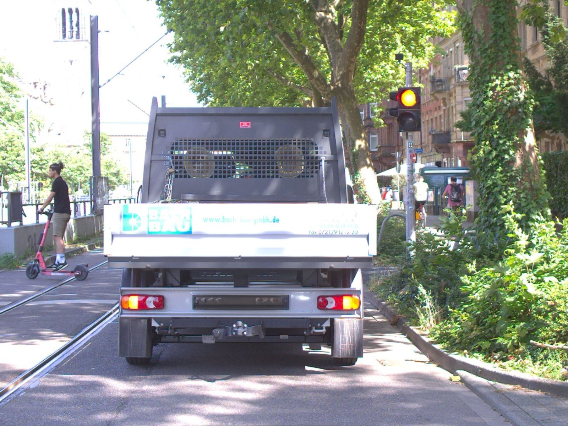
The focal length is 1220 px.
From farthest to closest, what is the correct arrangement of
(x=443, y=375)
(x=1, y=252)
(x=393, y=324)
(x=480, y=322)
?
1. (x=1, y=252)
2. (x=393, y=324)
3. (x=480, y=322)
4. (x=443, y=375)

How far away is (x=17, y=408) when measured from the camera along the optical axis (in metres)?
8.51

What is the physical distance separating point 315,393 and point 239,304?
0.98 m

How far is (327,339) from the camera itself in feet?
34.1

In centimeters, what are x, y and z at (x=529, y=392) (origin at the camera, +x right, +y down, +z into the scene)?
(178, 129, 887)

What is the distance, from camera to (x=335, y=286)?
10.9m

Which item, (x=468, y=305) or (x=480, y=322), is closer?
(x=480, y=322)

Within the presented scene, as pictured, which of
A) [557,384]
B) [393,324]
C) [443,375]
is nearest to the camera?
[557,384]

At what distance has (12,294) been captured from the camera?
693 inches

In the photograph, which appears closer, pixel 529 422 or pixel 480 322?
pixel 529 422

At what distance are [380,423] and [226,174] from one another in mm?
4165

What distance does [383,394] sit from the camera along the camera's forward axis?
30.0 feet

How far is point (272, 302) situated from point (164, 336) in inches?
36.0

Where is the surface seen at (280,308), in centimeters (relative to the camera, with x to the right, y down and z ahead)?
(-2, 74, 947)

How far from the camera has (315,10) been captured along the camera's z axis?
28.9m

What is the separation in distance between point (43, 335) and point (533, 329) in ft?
17.5

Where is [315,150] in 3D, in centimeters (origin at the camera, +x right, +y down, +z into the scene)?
(30, -59, 1159)

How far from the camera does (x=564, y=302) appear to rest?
957 centimetres

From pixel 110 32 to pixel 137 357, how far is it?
98.2 ft

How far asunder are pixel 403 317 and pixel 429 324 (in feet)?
3.63

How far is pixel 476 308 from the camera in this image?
10969 millimetres

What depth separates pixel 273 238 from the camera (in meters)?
9.23

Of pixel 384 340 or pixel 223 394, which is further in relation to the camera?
pixel 384 340
